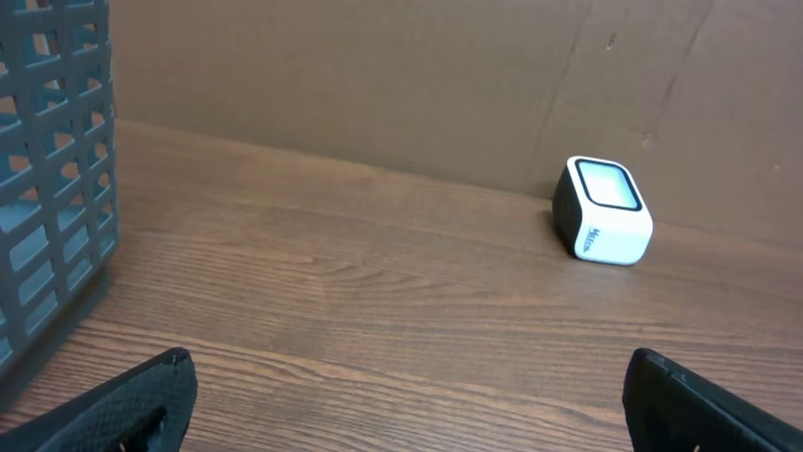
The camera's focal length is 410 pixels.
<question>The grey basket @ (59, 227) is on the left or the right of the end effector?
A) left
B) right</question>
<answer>A)</answer>
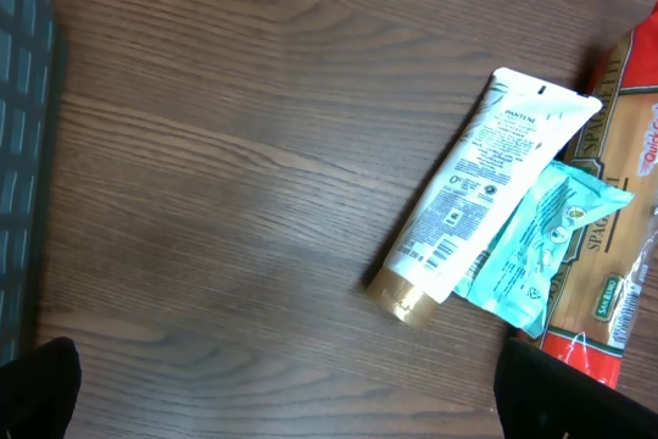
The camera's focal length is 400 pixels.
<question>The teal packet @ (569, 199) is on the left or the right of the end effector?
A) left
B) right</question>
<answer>B)</answer>
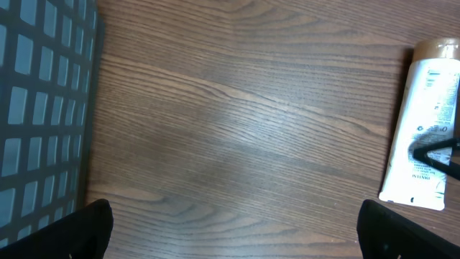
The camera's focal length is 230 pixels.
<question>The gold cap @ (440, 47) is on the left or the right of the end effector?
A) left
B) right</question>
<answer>B)</answer>
